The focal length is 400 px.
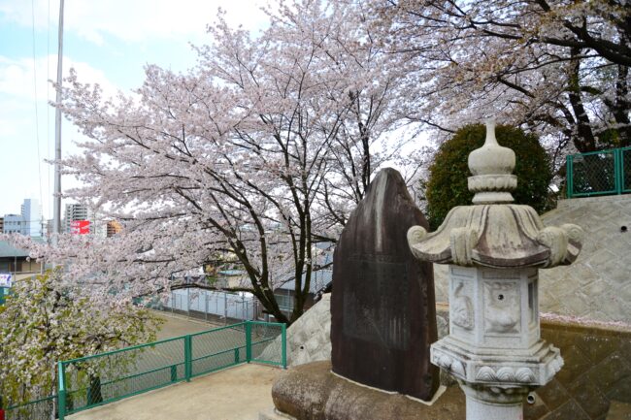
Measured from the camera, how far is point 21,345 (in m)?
8.74

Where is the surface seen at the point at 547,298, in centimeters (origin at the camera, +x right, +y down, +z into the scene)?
(438, 167, 759)

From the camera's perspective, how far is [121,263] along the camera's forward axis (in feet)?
31.3

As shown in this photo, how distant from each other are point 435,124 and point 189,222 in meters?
7.56

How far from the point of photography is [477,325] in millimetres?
3004

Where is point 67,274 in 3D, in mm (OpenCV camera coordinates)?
(-5569, 1460, 9000)

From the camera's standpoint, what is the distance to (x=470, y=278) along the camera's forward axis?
3.09 metres

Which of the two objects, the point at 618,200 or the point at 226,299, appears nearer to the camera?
the point at 618,200

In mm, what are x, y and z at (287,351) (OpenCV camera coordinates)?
(-654, 3351, 9477)

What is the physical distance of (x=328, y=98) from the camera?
10781 mm

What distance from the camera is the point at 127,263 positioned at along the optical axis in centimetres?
950

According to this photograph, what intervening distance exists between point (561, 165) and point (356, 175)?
749 cm

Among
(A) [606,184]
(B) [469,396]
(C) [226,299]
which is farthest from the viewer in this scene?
(C) [226,299]

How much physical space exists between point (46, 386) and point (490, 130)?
10.1m

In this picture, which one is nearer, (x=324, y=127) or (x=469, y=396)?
(x=469, y=396)

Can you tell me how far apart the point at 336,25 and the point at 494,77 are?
13.6 feet

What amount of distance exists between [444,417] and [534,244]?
101 inches

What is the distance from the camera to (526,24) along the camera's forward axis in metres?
8.34

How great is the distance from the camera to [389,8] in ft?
29.4

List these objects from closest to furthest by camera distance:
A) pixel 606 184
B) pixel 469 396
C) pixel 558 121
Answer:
pixel 469 396, pixel 606 184, pixel 558 121

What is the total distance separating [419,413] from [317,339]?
454 cm

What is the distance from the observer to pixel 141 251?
1023 cm

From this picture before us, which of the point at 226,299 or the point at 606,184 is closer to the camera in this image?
the point at 606,184
